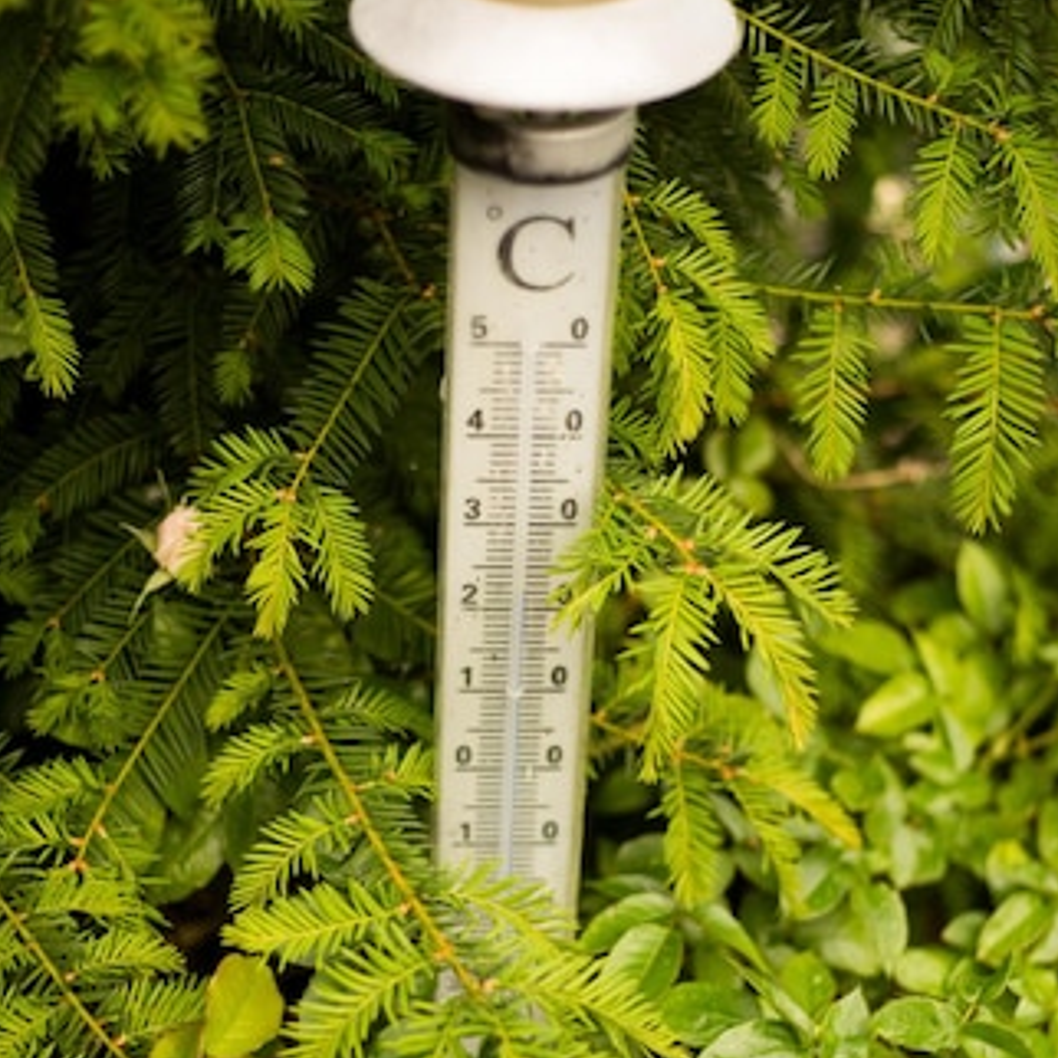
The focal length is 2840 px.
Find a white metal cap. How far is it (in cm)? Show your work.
Position in the image: (543, 14)
Endpoints: (353, 4), (737, 24)
Size in the image = sqrt((737 - 353)**2 + (24 - 4)**2) = 385 px
True size ~ 12.2 cm
Distance from the camera = focal length * true size / size in the image = 2840 * 12.2 / 385 = 90.0 cm
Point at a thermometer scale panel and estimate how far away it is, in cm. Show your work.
Position in the image: (517, 517)
Endpoints: (504, 872), (537, 188)
Size in the image = sqrt((537 - 504)**2 + (872 - 188)**2) = 685 px
True size ~ 25.0 cm
Distance from the camera = focal length * true size / size in the image = 2840 * 25.0 / 685 = 103.6 cm
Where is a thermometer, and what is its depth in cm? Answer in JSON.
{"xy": [530, 340], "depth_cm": 100.4}
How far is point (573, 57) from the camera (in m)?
0.887
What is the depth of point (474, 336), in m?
1.003
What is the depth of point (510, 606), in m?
1.061
